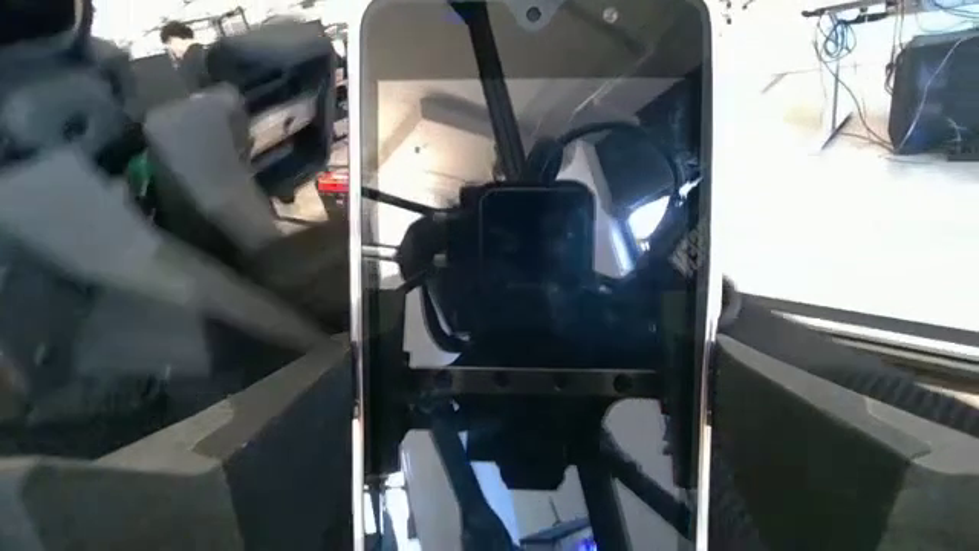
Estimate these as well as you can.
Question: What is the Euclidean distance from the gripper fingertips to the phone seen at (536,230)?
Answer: Approximately 2.9 cm.

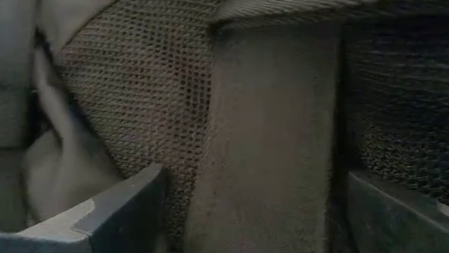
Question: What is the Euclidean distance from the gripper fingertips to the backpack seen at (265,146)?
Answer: Approximately 1.6 cm.

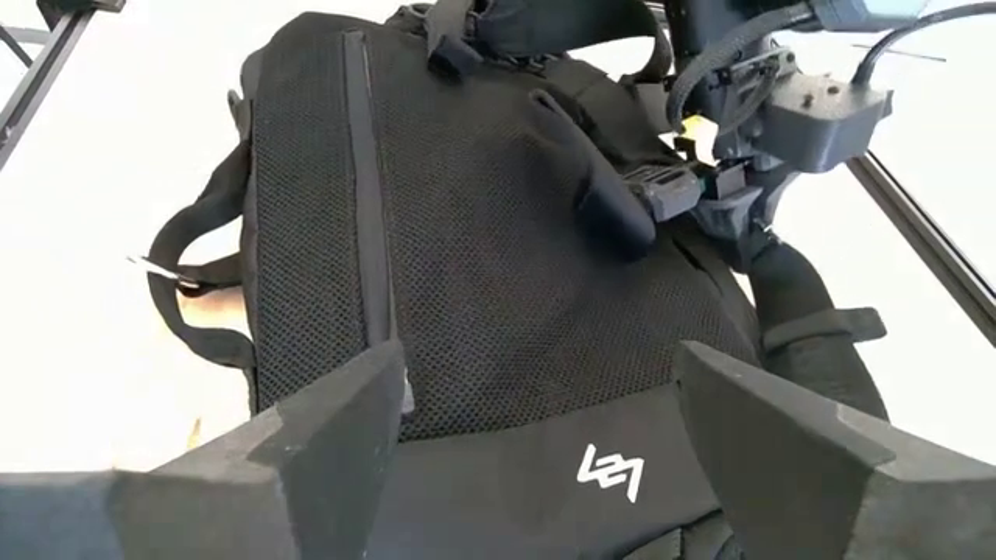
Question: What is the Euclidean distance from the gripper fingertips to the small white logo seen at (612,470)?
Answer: Approximately 10.7 cm.

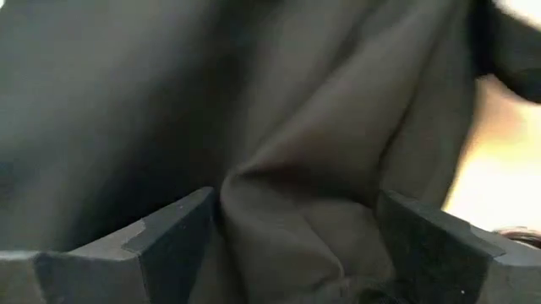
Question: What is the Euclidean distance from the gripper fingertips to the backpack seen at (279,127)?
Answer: Approximately 3.1 cm.

